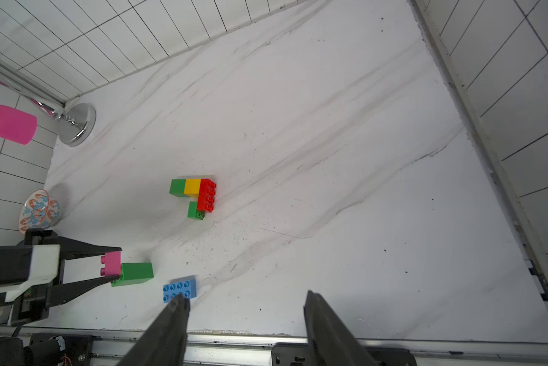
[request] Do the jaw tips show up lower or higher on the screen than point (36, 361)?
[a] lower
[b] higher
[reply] [b]
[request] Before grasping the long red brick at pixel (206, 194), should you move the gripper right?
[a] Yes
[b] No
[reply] [b]
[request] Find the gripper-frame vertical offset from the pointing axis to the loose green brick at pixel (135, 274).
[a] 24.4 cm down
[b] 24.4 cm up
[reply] [a]
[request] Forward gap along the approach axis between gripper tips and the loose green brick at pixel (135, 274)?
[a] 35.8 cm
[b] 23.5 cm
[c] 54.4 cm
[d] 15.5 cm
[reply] [b]
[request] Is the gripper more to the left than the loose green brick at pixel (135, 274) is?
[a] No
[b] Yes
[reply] [a]
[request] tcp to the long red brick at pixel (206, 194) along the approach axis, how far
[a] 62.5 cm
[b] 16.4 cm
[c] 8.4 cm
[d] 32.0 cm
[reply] [d]
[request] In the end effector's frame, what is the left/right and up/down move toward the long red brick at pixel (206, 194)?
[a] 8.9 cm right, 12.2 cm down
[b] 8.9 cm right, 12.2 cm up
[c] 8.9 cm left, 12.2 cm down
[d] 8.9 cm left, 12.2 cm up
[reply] [c]
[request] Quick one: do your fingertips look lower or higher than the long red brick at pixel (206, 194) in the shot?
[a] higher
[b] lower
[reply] [b]
